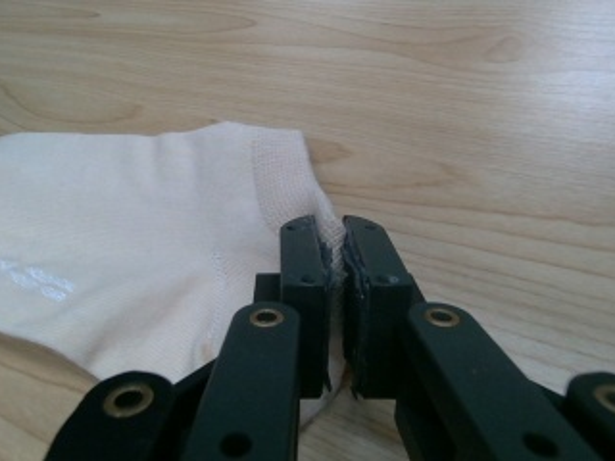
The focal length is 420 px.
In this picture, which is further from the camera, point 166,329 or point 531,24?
point 531,24

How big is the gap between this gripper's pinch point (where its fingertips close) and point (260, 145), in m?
0.043

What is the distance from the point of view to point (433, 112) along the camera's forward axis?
0.457 feet

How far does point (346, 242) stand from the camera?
0.092 meters

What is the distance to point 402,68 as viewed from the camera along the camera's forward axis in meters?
0.153

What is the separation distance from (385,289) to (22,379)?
0.108m

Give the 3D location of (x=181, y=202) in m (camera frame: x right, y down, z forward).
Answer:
(-0.038, -0.008, 0.125)

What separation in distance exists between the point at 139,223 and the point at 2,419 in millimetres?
64

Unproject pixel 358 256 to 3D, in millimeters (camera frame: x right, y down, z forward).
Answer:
(10, 5, 84)

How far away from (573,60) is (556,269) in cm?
8.0

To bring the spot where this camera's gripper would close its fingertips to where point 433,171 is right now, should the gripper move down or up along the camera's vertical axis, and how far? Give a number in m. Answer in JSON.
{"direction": "up", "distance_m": 0.024}

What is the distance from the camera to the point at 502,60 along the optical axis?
0.146 meters

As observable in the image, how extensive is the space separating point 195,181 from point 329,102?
57 millimetres

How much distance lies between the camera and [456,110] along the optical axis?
5.43 inches

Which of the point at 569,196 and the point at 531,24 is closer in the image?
the point at 569,196

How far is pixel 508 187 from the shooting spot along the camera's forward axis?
0.391 feet

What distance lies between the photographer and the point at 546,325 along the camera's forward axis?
9.8 centimetres

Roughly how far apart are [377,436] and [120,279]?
7.4 cm

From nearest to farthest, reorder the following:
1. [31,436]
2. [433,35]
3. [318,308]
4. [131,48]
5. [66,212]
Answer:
1. [318,308]
2. [31,436]
3. [66,212]
4. [433,35]
5. [131,48]

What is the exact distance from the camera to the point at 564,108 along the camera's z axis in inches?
5.12

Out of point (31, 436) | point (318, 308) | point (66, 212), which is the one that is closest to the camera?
point (318, 308)

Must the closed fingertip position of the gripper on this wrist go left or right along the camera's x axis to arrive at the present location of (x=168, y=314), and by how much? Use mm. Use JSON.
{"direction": "left", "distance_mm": 38}

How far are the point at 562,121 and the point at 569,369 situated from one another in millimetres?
75

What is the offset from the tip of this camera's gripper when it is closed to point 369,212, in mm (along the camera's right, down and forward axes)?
(13, -12, 11)

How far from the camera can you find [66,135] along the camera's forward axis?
0.166 meters

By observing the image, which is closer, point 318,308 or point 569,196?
point 318,308

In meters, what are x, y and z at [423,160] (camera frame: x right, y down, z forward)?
(0.036, -0.022, 0.130)
